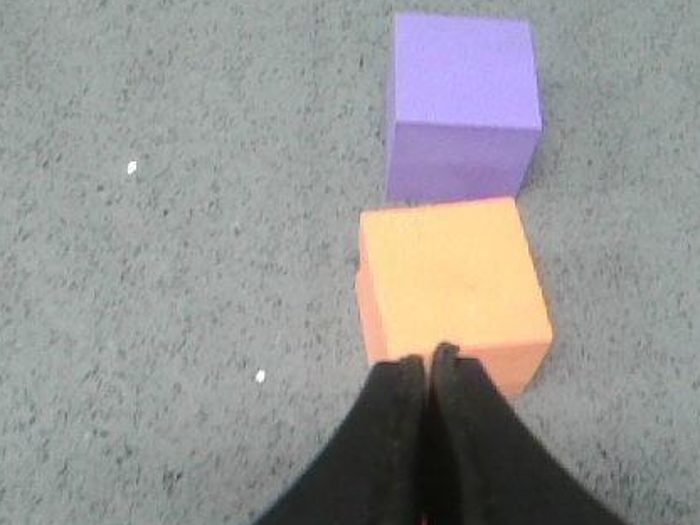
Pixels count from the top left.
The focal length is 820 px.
**Question:** how far the point at (58, 451) from the orange cube at (451, 286)
A rough figure will do. If it isn't there, say "None".
**Answer:** 6 in.

**Question:** how far the point at (78, 512) from the purple cube at (461, 101)
A rough figure will do. If it isn't there, say "None".
**Answer:** 8 in.

**Question:** What is the distance between the camera and the point at (525, 397)? A rough figure will do.
**Answer:** 13 in.

**Question:** From the camera, how far is the point at (680, 61)? A rough figure will do.
**Answer:** 17 in.

